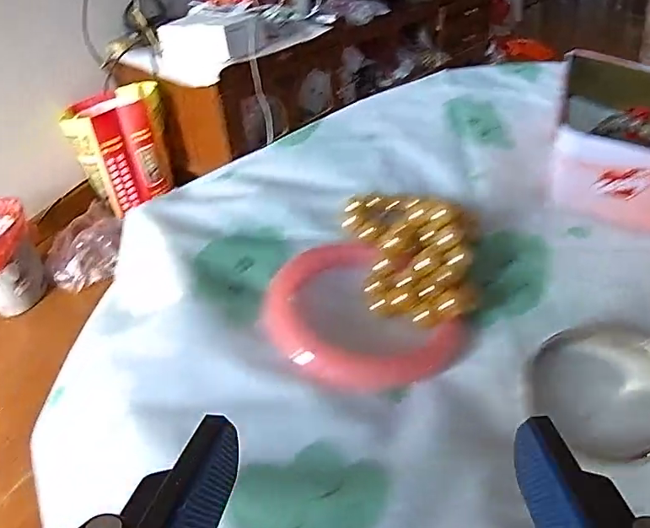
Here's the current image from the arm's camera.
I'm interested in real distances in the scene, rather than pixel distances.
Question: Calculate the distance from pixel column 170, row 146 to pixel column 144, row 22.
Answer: About 0.35 m.

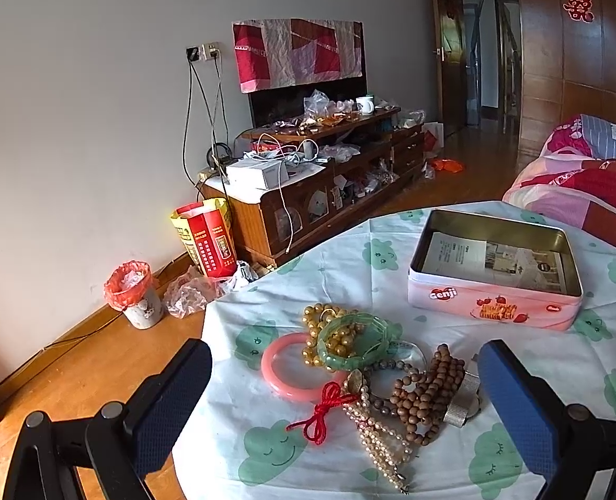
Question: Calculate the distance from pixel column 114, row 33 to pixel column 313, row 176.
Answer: About 1.14 m.

